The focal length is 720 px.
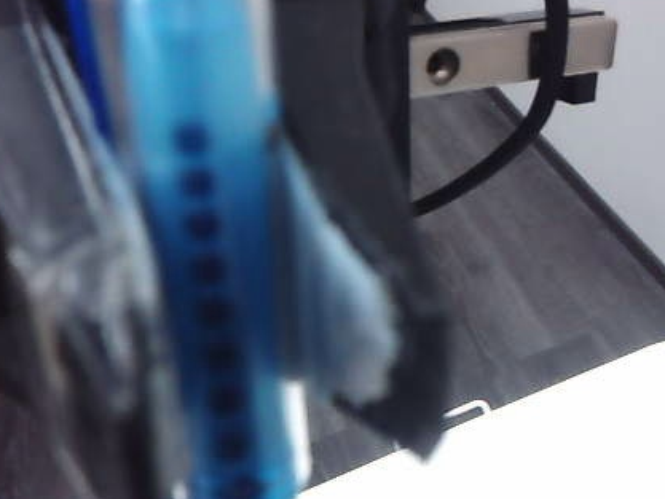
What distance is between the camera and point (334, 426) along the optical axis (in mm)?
1404

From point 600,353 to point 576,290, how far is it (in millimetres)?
163

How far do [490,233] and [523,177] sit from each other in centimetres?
20.1

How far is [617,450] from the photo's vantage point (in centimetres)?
54.6

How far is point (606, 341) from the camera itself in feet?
4.396

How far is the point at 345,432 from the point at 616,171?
733 millimetres

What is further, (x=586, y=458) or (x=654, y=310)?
(x=654, y=310)

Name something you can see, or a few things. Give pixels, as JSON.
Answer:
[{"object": "cap", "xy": [211, 364]}]

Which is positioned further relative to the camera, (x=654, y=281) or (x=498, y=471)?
(x=654, y=281)

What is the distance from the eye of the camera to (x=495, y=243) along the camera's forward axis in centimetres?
161.9

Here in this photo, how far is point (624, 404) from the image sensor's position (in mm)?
571

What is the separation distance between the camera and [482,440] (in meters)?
0.583

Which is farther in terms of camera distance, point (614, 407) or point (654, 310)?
point (654, 310)

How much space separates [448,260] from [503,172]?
319mm

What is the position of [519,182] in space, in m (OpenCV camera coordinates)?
(0.451, -0.162, 1.747)

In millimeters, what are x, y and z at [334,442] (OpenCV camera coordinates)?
(3, 368, 1376)

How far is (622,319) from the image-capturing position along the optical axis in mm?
1366

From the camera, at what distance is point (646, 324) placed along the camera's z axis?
4.408 ft
